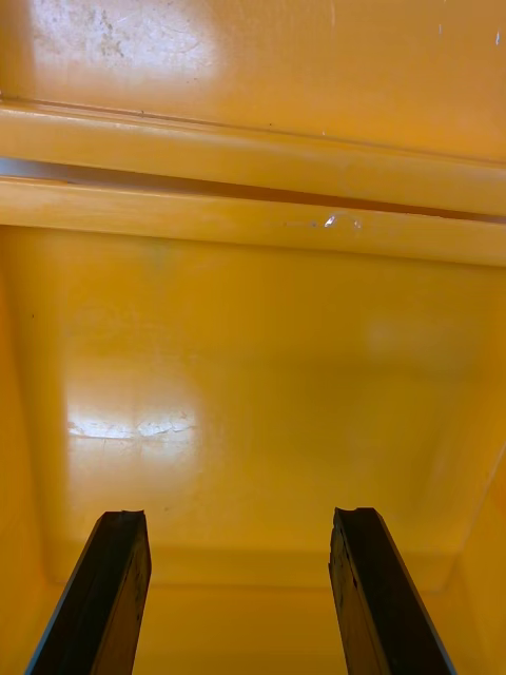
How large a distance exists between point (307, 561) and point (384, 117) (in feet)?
0.944

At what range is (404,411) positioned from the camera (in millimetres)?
250

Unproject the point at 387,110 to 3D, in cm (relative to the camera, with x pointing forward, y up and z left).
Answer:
(18.5, 9.8, -6.5)

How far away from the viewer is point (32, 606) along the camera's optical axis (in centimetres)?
27.3

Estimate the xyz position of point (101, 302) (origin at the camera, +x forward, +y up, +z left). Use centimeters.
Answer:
(21.6, 1.3, 7.4)

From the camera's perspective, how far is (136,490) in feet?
0.873

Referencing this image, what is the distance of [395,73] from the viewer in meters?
0.180

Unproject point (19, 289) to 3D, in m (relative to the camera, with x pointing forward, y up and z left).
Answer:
(0.212, 0.019, 0.115)

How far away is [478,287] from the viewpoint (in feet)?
0.720

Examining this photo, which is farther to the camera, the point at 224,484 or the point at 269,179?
the point at 224,484

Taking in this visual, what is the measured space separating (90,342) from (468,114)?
21.7 cm

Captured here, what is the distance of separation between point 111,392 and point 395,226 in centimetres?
17.5

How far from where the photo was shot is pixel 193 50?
17.4 centimetres

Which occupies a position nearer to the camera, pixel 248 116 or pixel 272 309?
pixel 248 116

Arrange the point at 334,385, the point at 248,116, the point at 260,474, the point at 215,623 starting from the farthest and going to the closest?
1. the point at 215,623
2. the point at 260,474
3. the point at 334,385
4. the point at 248,116

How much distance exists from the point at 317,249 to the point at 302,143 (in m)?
0.035

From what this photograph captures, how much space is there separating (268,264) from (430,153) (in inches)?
3.63

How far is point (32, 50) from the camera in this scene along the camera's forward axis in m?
0.172

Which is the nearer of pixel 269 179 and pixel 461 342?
pixel 269 179

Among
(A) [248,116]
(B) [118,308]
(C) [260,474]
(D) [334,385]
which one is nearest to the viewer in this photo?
(A) [248,116]

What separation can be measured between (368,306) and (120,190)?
0.465ft

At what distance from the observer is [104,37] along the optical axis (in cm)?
17.1

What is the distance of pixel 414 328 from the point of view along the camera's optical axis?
22.8 centimetres
